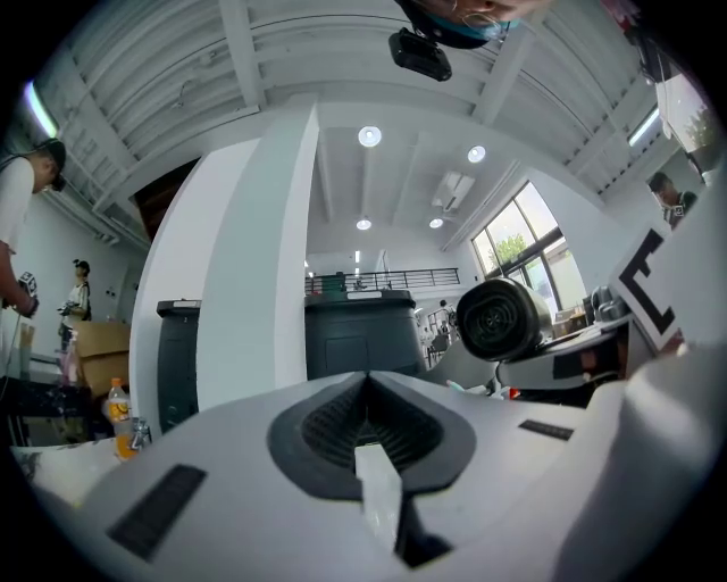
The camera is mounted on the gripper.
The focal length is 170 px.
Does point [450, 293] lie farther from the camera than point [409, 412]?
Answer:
yes
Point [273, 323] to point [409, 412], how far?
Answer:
roughly 0.32 metres
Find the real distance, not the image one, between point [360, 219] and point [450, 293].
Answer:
roughly 4.58 metres
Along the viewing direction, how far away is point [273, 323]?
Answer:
roughly 0.32 metres
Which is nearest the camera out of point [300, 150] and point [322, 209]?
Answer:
point [300, 150]
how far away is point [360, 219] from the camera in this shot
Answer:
roughly 6.18 metres
